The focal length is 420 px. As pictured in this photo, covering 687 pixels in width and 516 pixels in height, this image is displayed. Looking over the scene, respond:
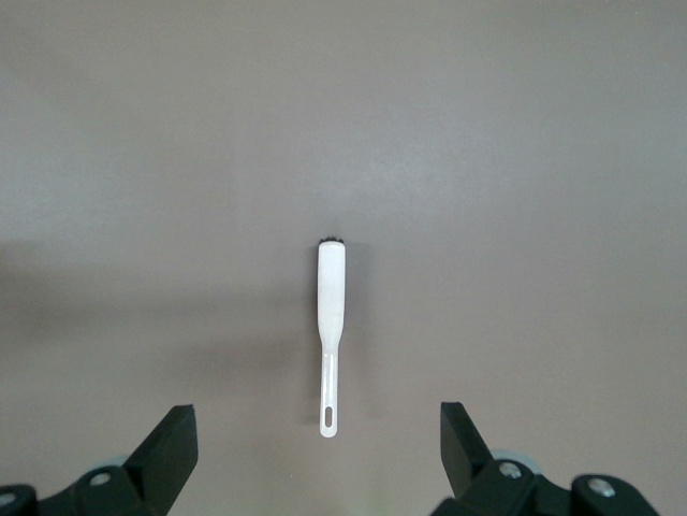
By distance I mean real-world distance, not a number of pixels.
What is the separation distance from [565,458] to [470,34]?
69.5cm

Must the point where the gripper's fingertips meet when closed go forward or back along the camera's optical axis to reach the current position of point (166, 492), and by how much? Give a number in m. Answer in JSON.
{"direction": "back", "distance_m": 0.040}

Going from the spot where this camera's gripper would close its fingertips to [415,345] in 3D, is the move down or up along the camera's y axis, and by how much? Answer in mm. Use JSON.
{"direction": "down", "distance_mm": 77}

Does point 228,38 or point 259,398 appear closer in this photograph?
point 228,38

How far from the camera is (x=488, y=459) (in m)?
0.117

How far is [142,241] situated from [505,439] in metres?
0.663

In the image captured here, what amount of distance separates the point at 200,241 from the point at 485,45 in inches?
20.59

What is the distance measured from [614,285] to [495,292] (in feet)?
0.637

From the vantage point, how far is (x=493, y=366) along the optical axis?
66.9 cm

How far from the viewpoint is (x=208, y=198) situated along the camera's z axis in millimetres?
631

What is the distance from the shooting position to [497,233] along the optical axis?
2.123ft

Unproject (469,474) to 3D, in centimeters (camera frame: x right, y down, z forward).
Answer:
(3.4, 6.0, 11.4)

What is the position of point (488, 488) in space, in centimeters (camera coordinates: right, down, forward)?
(3.4, 5.4, 9.7)

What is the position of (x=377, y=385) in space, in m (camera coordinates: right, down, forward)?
(0.050, 0.202, 0.668)

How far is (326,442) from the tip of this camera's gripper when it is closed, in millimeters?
566

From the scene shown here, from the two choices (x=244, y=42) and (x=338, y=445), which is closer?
(x=244, y=42)

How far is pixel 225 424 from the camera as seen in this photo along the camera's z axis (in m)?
0.669

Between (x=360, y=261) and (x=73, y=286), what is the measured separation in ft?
1.467

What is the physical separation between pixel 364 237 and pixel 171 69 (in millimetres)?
380

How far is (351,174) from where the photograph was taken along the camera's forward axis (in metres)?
0.633

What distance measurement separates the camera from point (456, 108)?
0.626 m

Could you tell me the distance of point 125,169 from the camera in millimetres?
624

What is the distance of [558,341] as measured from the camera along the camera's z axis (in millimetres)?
667

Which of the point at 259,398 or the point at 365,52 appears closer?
the point at 365,52

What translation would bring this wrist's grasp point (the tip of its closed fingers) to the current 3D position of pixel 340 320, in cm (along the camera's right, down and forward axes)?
(0.3, 3.0, 44.7)
